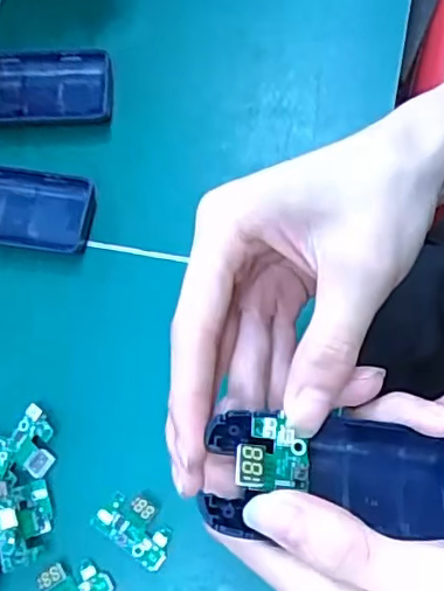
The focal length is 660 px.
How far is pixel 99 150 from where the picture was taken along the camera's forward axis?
15.37 inches

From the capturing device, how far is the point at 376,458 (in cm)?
22.9

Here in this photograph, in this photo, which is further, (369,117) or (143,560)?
(369,117)

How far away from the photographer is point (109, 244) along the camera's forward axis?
36.9cm

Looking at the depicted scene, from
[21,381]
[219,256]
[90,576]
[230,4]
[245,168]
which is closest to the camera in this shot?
[219,256]

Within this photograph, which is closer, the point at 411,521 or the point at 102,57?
the point at 411,521

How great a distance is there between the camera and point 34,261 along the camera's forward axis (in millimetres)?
365

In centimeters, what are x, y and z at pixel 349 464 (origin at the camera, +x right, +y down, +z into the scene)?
(4.5, 6.0, 22.7)

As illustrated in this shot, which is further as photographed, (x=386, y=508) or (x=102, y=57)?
(x=102, y=57)

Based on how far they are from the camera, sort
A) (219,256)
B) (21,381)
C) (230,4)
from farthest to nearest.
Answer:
1. (230,4)
2. (21,381)
3. (219,256)

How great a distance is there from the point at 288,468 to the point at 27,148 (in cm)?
26.3

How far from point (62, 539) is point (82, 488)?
0.083 ft

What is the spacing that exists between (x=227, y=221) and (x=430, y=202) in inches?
2.88

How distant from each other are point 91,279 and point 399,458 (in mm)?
200

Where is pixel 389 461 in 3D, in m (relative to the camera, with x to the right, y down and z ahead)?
(0.060, 0.060, 0.230)

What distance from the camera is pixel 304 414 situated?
0.707 feet

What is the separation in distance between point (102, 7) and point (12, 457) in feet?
0.922

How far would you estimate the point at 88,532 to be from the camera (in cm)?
32.1

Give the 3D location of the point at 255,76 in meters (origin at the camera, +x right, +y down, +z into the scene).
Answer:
(0.020, -0.131, 0.402)

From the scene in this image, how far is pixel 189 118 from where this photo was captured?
397 mm

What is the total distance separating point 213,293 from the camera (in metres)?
0.219

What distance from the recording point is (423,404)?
0.753 feet
